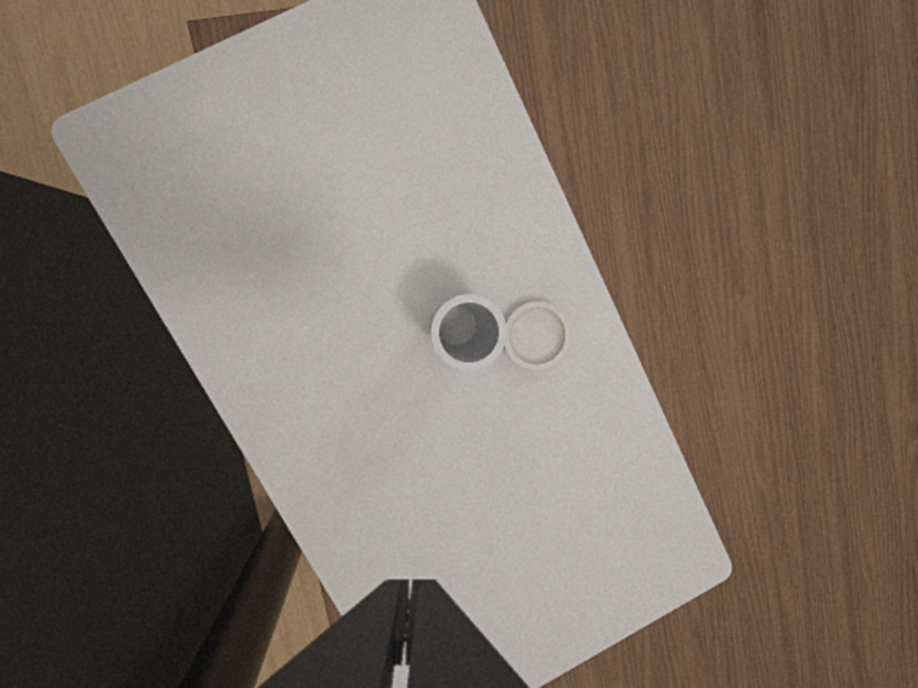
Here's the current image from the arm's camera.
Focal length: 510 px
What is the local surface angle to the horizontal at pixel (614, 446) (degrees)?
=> 0
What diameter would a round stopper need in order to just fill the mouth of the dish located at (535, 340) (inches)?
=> 1.7
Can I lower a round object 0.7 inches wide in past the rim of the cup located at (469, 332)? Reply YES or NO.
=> YES.
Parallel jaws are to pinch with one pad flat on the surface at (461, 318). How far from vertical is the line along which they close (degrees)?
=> 0
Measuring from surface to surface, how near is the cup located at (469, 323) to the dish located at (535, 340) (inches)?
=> 0.6
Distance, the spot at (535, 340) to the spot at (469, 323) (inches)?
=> 2.1
